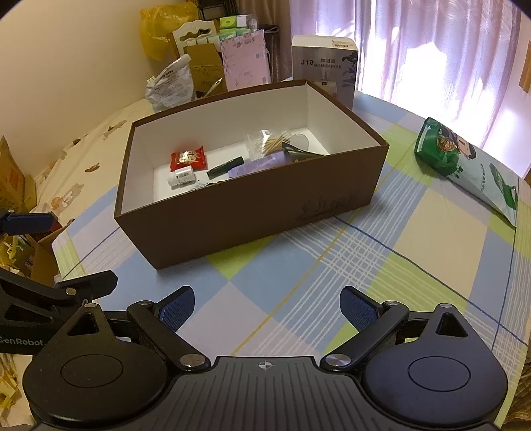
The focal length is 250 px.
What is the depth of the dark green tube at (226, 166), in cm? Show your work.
Actual size ≈ 7.0 cm
Edges: (207, 175), (243, 160)
Apparent size = √((243 − 207)² + (175 − 160)²) = 39 px
Distance from the camera = focal length × actual size ÷ apparent size = 250 × 7.0 ÷ 39 = 44.9 cm
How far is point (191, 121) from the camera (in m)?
0.42
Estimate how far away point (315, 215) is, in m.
0.35
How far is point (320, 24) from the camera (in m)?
1.14
